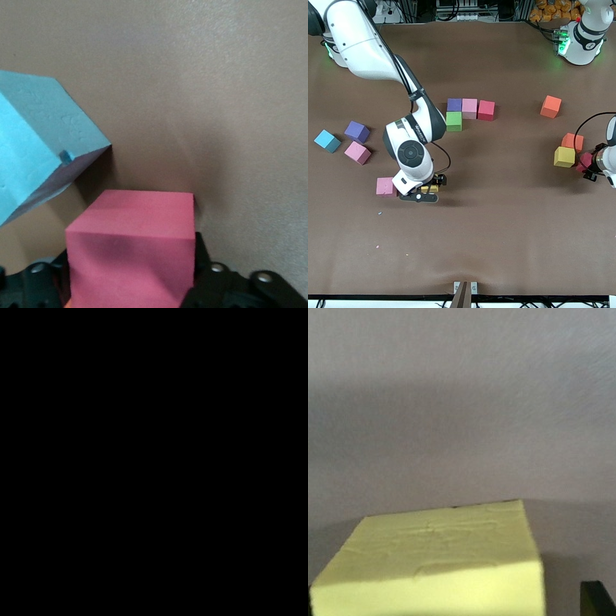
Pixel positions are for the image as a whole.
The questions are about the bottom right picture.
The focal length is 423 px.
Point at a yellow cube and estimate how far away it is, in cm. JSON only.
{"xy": [434, 601], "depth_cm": 11.2}
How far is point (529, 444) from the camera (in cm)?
16.9
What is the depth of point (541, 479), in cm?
17.1
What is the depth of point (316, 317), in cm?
16.0
